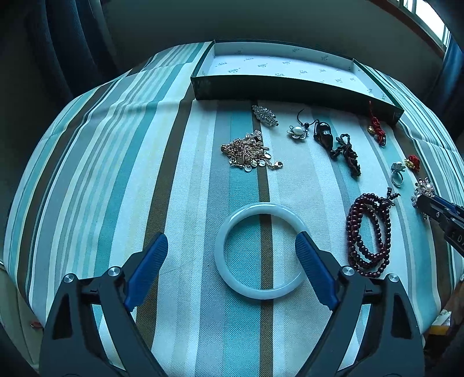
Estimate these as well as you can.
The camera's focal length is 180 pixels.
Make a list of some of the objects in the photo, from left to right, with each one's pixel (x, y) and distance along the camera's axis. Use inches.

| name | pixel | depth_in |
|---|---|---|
| gold chain jewelry | [248, 152] | 6.3 |
| dark green box | [252, 70] | 10.2 |
| silver rhinestone brooch | [263, 114] | 7.2 |
| pale jade bangle | [277, 210] | 5.0 |
| pearl flower pendant | [298, 132] | 6.7 |
| black pendant necklace | [322, 134] | 6.4 |
| dark red bead bracelet | [368, 264] | 4.0 |
| red cord charm | [375, 129] | 6.9 |

